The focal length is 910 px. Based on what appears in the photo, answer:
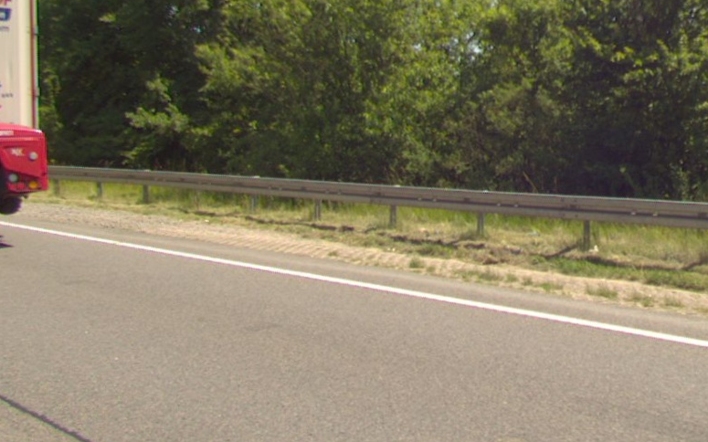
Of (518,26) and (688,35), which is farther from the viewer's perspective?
(518,26)

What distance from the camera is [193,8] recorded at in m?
32.0

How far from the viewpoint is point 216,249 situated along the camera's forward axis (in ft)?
43.0

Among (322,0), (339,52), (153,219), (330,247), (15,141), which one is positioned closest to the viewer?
(15,141)

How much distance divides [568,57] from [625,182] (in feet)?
15.5

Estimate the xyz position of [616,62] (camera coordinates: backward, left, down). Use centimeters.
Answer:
(-1573, -469, -274)

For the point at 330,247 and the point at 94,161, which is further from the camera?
the point at 330,247

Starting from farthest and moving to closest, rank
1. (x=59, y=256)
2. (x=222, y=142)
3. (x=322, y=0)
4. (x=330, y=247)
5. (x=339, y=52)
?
(x=222, y=142) → (x=339, y=52) → (x=322, y=0) → (x=330, y=247) → (x=59, y=256)

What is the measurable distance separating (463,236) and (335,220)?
4.46m

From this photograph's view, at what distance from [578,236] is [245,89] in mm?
16618

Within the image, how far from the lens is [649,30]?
55.6 ft

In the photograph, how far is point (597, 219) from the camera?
37.5 feet

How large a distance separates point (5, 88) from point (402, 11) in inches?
424

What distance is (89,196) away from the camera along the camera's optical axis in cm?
1220

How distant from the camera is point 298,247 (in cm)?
1386

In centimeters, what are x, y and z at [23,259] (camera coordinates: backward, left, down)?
(-1238, 394, 41)

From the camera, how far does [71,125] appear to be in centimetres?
1307

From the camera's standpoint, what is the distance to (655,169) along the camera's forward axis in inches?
621

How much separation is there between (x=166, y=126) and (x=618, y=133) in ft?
57.4

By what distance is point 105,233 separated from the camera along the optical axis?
52.3 feet

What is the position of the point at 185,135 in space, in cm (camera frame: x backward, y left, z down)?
(-3091, 523, -273)

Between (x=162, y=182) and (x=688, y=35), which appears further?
(x=162, y=182)

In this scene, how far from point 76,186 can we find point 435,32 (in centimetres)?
1121
